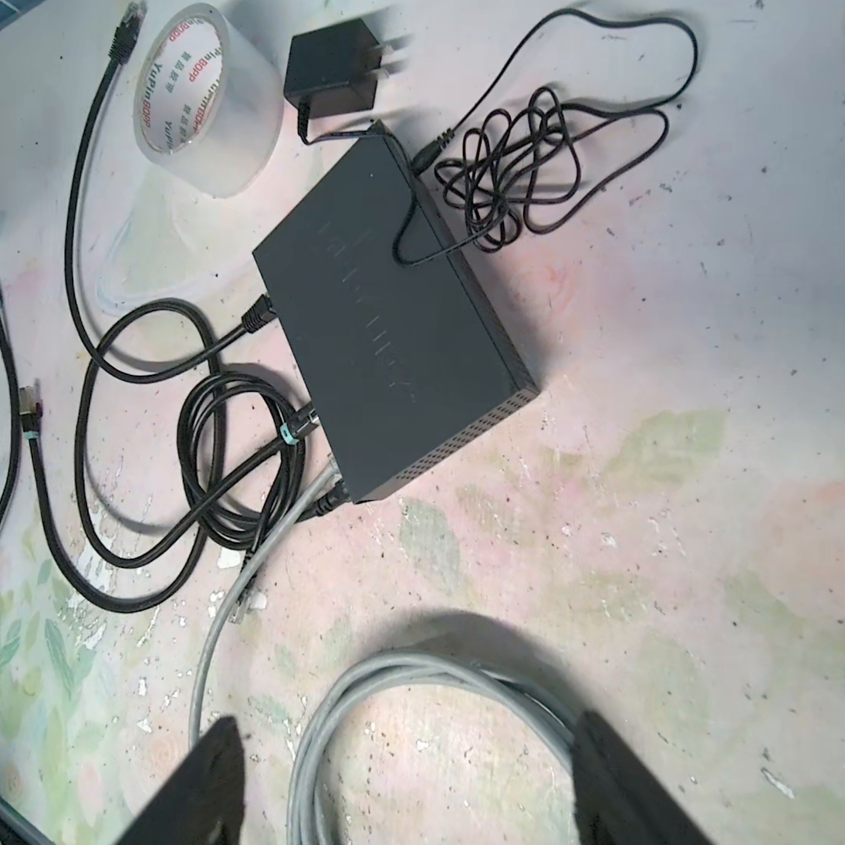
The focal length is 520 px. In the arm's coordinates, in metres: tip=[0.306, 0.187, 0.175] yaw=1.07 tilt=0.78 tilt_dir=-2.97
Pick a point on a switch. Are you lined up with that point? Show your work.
Switch: pixel (391, 319)
Where the gripper would land if lowered straight down: (584, 601)
Offset right in the image ≈ -0.079 m
Offset up in the image ≈ 0.126 m
Image right, in the arm's axes = (cos(yaw), sin(yaw)) = (cos(1.07), sin(1.07)) = (0.480, 0.877)
Image up, in the arm's axes = (-sin(yaw), cos(yaw)) = (-0.877, 0.480)
Move = offset right × image right + offset up × image up = -0.079 × (0.480, 0.877) + 0.126 × (-0.877, 0.480) = (-0.148, -0.009) m
Goal = tip + move = (0.306, 0.187) + (-0.148, -0.009) = (0.158, 0.178) m
Distance to move = √((-0.148)² + (-0.009)²) = 0.148 m
Lined up (within 0.02 m)? 0.148 ≥ 0.02, so no
